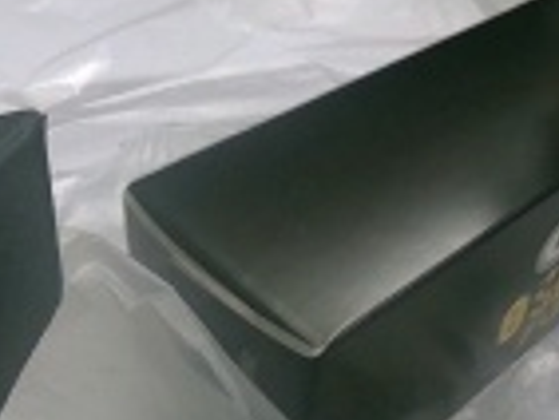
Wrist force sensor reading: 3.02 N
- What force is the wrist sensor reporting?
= The wrist sensor is reporting 3.02 N.
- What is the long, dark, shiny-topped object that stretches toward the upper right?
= It is a long black box.
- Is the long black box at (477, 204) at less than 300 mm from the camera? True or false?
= true
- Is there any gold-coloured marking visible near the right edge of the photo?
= Yes, there is a gold-coloured marking near the right edge.
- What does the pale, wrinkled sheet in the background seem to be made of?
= It seems to be made of thin plastic.
